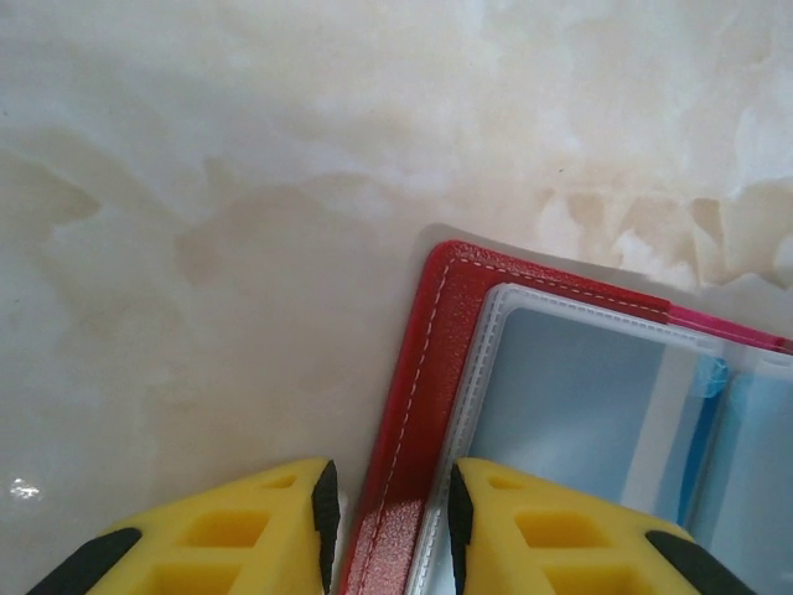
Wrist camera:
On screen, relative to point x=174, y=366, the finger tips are lower.
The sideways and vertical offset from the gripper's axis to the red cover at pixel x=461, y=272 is 0.013 m to the right and 0.036 m up.
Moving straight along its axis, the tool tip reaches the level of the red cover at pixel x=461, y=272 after 0.016 m.
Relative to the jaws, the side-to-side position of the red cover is 0.013 m to the right.
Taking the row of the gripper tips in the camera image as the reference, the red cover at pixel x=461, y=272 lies above it.
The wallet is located 0.060 m from the end effector's fingertips.
